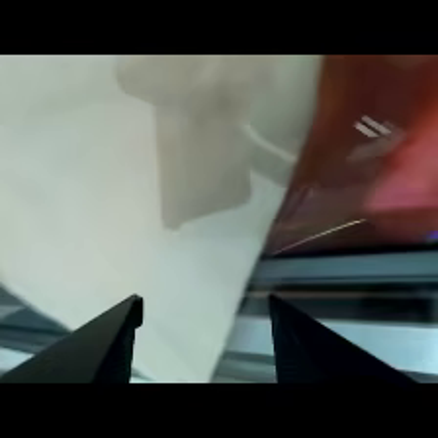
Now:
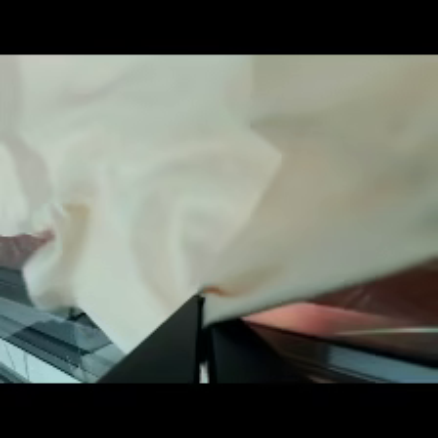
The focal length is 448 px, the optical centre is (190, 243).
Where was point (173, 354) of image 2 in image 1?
on the gripper
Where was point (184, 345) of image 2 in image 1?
on the gripper
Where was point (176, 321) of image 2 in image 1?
on the gripper
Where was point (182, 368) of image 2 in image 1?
on the gripper
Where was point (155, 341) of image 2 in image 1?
on the gripper
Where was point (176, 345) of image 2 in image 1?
on the gripper
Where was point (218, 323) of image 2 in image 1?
on the gripper
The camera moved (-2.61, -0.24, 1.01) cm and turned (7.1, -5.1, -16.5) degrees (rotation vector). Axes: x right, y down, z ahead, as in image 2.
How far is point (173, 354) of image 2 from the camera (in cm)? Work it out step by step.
Match in image 1: it moves with the camera, so can't triangulate
Depth ~ 11.6 cm
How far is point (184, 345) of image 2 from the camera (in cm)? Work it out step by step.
Match in image 1: it moves with the camera, so can't triangulate
Depth ~ 12.2 cm
